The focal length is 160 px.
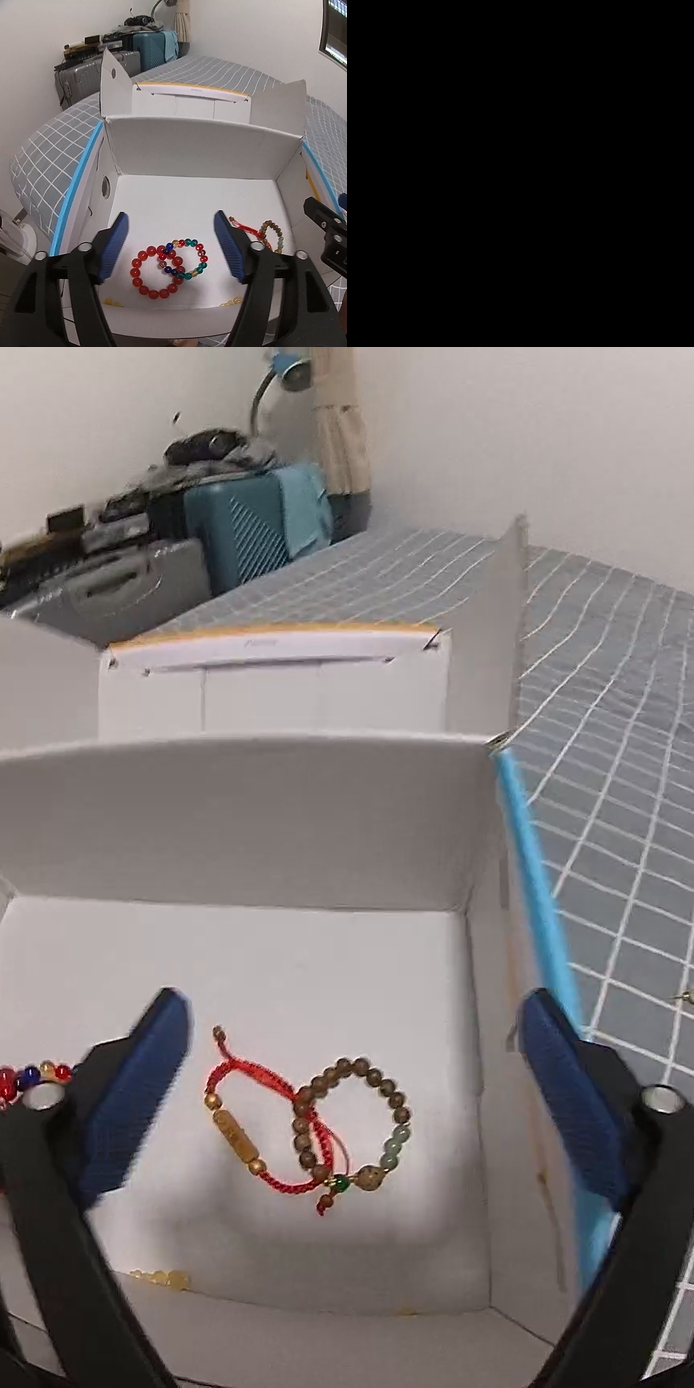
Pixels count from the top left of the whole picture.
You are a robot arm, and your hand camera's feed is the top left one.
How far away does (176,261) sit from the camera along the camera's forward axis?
19.4cm

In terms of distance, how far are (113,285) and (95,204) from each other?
0.115m

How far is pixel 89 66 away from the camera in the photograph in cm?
54.0

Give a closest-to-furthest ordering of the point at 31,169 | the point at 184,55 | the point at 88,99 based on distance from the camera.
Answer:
the point at 31,169 → the point at 88,99 → the point at 184,55

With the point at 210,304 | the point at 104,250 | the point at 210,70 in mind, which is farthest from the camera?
the point at 210,70

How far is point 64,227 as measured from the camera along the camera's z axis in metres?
0.113

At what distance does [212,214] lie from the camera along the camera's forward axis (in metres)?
0.253

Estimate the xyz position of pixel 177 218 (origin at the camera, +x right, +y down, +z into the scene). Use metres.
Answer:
(0.006, 0.069, 0.245)

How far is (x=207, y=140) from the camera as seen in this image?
23.5 centimetres

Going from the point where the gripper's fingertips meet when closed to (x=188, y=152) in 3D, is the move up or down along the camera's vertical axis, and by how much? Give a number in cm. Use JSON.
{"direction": "up", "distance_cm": 6.9}

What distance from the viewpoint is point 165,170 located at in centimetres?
28.4

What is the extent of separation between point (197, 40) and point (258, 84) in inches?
24.07

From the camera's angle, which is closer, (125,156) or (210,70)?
(125,156)

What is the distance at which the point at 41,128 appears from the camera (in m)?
0.377

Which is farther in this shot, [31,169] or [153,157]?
[31,169]

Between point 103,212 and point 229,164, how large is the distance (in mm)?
217

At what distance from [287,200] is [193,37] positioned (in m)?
1.303

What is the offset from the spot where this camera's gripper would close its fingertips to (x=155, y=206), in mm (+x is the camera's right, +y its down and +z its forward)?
(-26, 16, 126)

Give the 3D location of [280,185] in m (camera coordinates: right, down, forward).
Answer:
(0.223, 0.025, 0.289)

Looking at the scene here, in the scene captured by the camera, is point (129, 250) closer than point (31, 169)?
Yes

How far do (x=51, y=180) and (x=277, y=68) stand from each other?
1342 mm

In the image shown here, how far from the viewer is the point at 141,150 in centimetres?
24.7

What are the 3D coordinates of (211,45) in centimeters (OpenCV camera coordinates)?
(29.0, -95.8, 93.5)

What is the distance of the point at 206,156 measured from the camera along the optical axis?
26.1cm

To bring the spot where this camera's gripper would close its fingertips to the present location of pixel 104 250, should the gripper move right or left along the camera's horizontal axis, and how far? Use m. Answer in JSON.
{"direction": "left", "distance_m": 0.032}

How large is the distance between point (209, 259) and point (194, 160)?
6.12 inches

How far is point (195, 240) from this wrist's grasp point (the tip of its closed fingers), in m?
0.110
